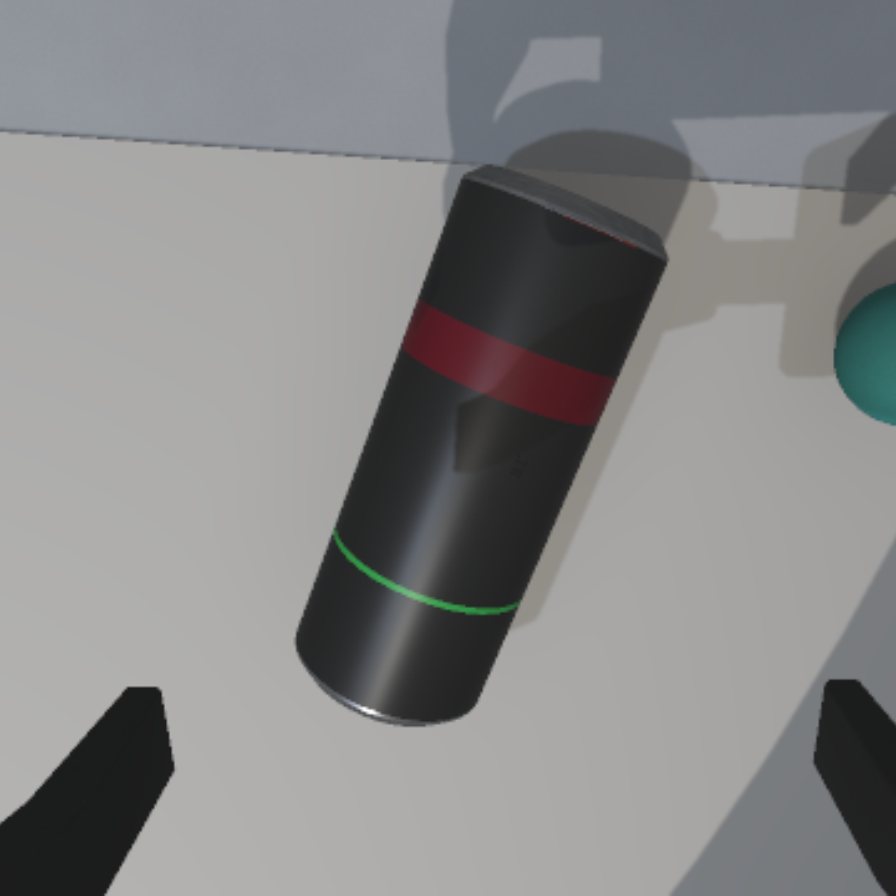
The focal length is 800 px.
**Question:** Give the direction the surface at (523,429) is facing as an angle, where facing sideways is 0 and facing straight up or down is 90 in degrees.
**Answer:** 79°.

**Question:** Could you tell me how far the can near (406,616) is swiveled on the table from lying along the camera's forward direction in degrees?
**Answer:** 23°.

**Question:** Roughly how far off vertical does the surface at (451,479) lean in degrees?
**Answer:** 77°.

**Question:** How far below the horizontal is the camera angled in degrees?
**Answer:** 74°.

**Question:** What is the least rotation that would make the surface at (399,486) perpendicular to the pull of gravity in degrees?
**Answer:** 38°.

